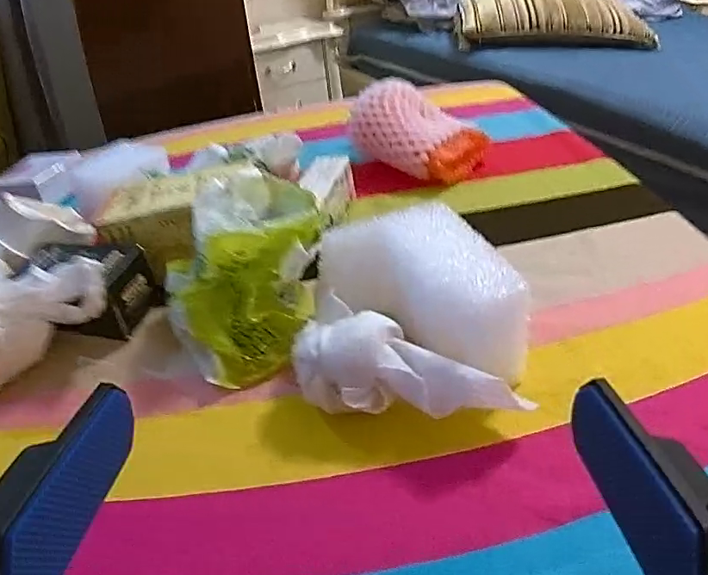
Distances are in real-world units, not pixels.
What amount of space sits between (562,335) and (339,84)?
5.538 ft

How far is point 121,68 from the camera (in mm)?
740

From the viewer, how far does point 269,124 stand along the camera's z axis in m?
0.539

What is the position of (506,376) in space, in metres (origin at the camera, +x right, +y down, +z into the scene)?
(0.060, 0.036, 0.203)

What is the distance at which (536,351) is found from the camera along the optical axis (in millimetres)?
234

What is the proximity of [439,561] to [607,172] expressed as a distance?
1.041 ft

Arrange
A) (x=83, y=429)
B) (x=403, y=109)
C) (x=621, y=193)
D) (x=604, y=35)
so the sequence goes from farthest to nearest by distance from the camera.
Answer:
(x=604, y=35) → (x=403, y=109) → (x=621, y=193) → (x=83, y=429)

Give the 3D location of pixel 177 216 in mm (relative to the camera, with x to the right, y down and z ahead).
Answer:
(-101, -39, 291)

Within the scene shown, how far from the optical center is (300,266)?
241 mm

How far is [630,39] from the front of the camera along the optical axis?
1.170 meters

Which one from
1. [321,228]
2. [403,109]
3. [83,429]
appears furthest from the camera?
[403,109]

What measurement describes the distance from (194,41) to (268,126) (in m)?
0.362

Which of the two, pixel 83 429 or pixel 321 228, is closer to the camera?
pixel 83 429

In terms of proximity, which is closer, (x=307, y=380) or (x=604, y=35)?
(x=307, y=380)

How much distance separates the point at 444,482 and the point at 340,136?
365 mm

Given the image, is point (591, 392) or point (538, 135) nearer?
point (591, 392)

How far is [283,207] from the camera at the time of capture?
26.7cm

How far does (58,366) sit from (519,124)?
0.423m

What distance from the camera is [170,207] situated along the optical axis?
0.290 metres

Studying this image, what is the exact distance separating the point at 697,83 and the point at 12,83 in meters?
2.019

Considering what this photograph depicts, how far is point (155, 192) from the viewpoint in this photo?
30.9 centimetres

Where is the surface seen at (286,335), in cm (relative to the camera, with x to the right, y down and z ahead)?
(-3.1, 2.2, 24.5)

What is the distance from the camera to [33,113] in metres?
1.531
